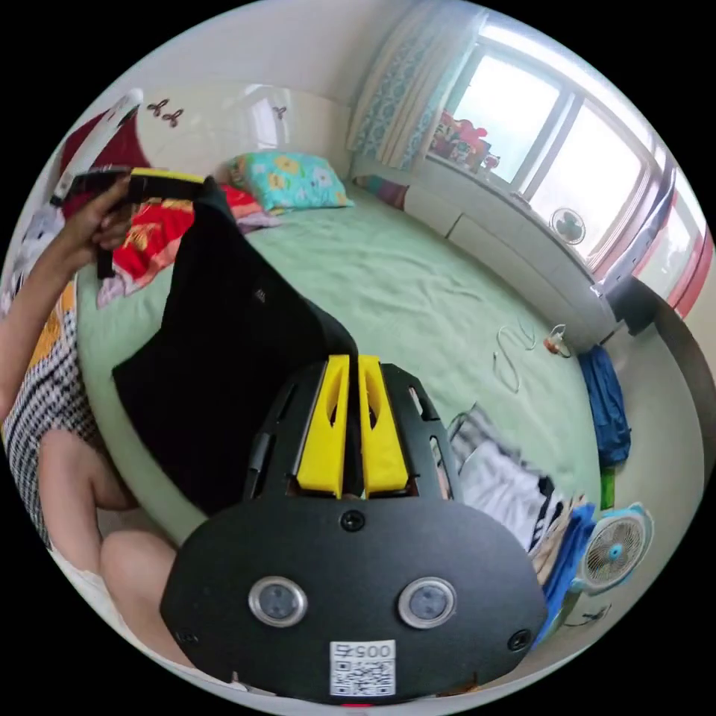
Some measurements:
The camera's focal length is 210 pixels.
extra depth of the spot at pixel (380, 252) over the spot at pixel (374, 301): 16 cm.
estimated depth of the spot at pixel (280, 462): 6 cm.
the spot at pixel (460, 250) minus the spot at pixel (402, 426) depth: 91 cm.
estimated 3D distance, the spot at pixel (380, 252) to the spot at pixel (402, 426): 68 cm.
camera depth of the spot at pixel (464, 265): 86 cm.
the spot at pixel (435, 320) distance from lens: 51 cm.
